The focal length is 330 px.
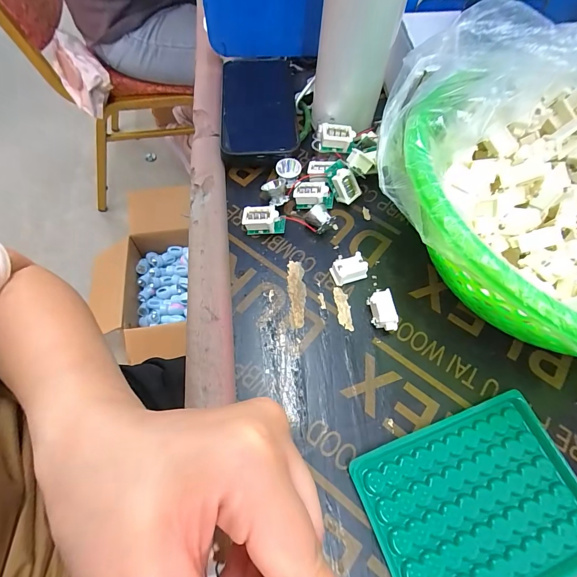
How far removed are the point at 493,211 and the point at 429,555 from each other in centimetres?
21.2

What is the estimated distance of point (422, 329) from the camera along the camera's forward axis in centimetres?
25.2

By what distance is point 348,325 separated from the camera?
0.25 metres

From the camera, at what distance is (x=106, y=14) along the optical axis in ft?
2.35

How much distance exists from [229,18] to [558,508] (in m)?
0.60

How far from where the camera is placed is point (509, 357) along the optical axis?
24.2cm

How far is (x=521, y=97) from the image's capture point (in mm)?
210

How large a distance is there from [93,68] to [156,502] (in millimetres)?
982

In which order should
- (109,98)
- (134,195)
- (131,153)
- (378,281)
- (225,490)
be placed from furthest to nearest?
(131,153)
(134,195)
(109,98)
(378,281)
(225,490)

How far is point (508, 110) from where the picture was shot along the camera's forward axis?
0.713 feet

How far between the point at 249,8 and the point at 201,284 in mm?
365

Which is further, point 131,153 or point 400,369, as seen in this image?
point 131,153

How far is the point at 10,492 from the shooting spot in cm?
20.8

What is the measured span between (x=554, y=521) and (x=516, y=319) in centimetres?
12.0

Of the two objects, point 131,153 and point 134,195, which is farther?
point 131,153

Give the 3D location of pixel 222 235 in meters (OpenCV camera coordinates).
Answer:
(-0.055, -0.044, 0.273)

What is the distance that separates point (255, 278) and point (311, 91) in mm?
227

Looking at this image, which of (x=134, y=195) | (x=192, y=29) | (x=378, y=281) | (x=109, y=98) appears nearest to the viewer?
(x=378, y=281)

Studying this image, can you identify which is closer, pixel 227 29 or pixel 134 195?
pixel 227 29

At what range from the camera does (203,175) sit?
0.30 metres

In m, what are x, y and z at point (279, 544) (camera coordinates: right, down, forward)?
(-0.003, 0.077, 0.099)

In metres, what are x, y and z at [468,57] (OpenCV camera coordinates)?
(0.107, -0.137, 0.195)

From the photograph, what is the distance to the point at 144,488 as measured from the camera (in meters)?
0.10
